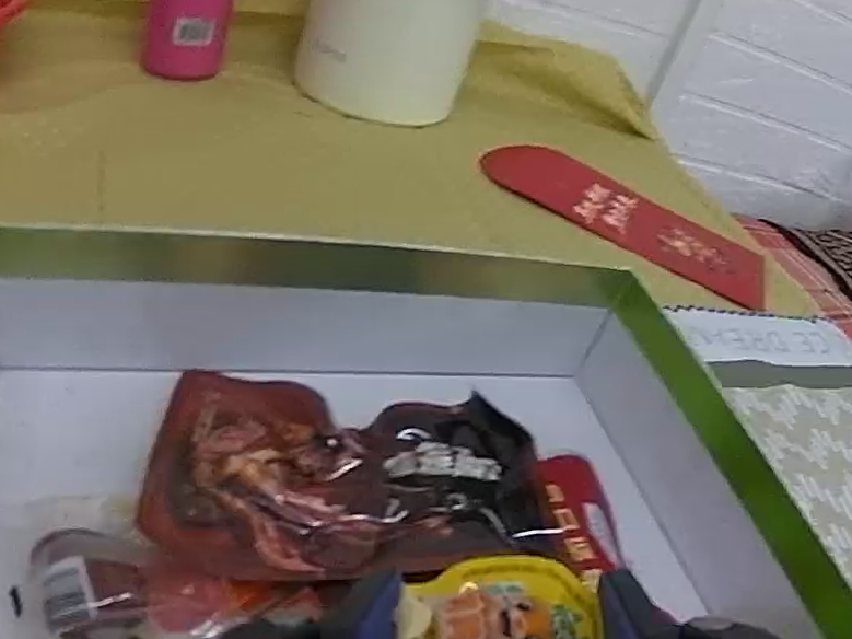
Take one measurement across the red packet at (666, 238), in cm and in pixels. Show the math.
Actual span ≈ 22.7 cm
Endpoints: (493, 150), (763, 287)
Span in pixels = √((763 - 493)² + (287 - 150)²) = 303 px
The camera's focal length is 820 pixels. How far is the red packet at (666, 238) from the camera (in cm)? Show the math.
Depth = focal length × actual span / span in pixels = 820 × 22.7 / 303 = 61.4 cm
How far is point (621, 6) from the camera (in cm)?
72.2
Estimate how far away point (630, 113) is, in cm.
74.4
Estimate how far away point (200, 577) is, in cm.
23.6
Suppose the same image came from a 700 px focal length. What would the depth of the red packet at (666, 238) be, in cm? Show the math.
Depth = focal length × actual span / span in pixels = 700 × 22.7 / 303 = 52.4 cm
